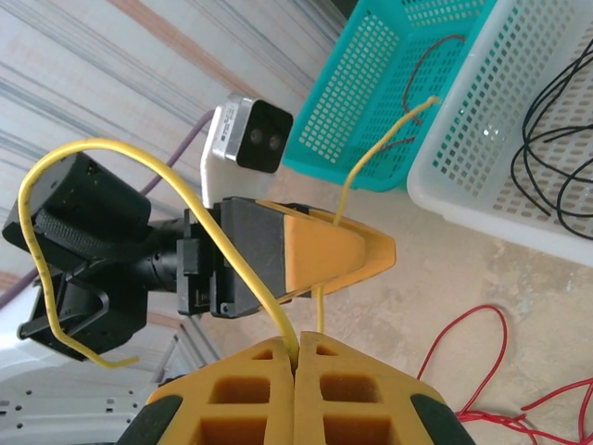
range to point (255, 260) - 174 millimetres
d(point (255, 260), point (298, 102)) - 735 millimetres
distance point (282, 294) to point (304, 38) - 781 millimetres
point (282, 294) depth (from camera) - 164 millimetres
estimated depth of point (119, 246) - 230 millimetres
